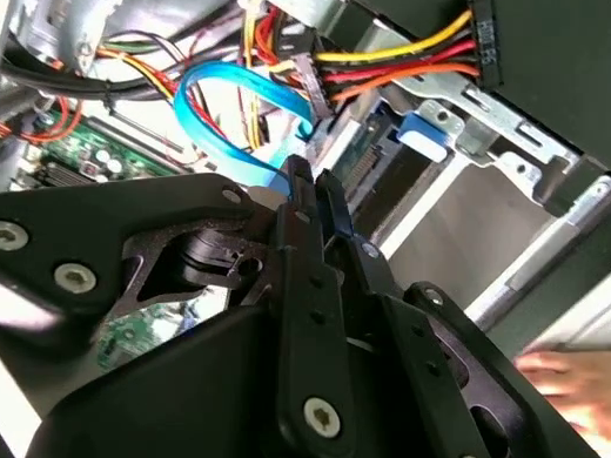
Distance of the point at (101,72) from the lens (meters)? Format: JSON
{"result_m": 0.265}
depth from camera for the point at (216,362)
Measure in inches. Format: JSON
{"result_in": 2.9}
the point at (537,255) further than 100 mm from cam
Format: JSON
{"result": true}
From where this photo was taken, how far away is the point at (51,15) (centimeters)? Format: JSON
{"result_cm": 22.8}
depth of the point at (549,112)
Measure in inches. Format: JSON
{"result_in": 5.7}
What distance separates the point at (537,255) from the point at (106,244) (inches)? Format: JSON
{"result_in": 6.1}
